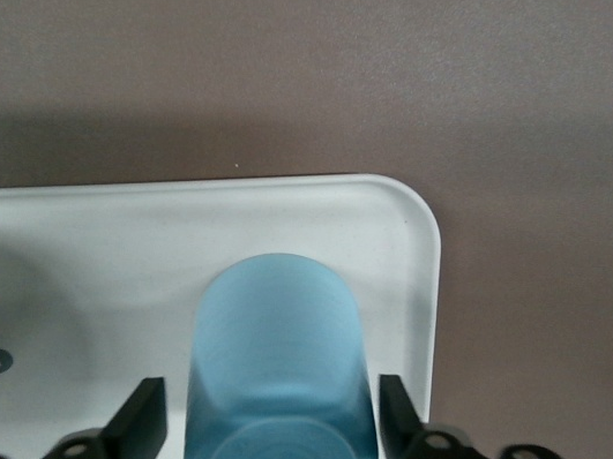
Tell me how far into the scene the blue cup near (276,369) sits, measured from the camera.
13.3 cm
I want to know how far the point at (61,4) is from the camera.
15.9 cm
Please tell me the depth of the point at (331,435) as seen from the camera.
12.5 cm
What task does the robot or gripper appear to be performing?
The gripper appears to be picking up or putting down an object on a tray.
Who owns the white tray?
The photo cannot show that.
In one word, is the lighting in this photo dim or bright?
Dim
